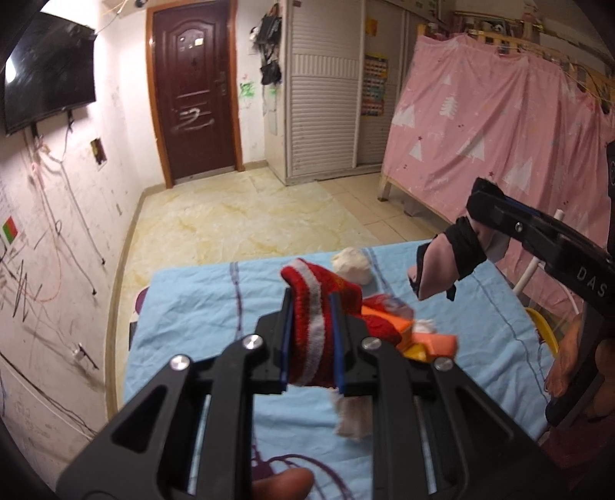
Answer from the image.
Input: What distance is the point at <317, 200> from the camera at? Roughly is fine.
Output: 2.01 meters.
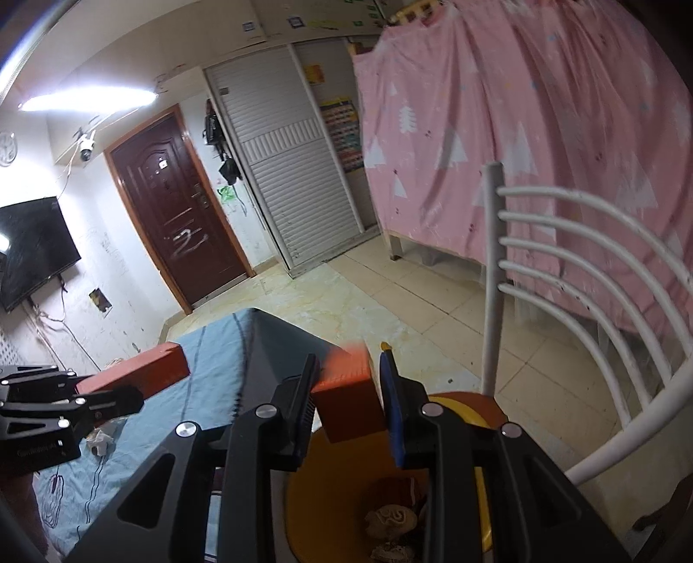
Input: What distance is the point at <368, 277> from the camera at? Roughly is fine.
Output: 1.89 meters.
